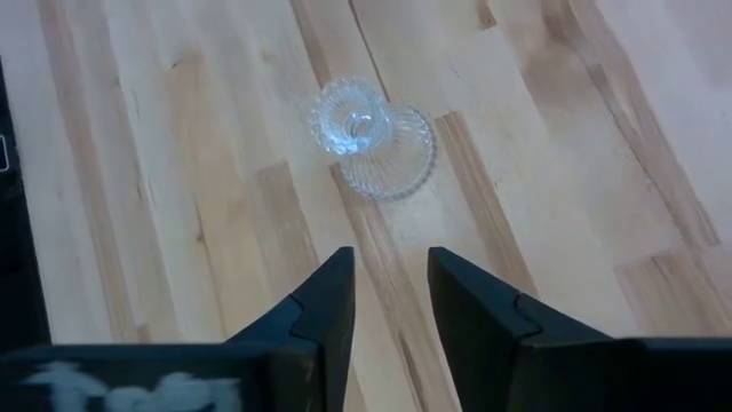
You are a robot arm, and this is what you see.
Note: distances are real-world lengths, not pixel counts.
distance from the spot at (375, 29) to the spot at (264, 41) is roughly 93 mm
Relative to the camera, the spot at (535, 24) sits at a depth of 242 mm.
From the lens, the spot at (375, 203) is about 261 mm away.
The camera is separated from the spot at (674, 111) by 215 mm.
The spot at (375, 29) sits 273 mm from the camera.
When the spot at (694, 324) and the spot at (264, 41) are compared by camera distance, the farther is the spot at (264, 41).
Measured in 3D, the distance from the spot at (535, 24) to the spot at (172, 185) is 302 mm.
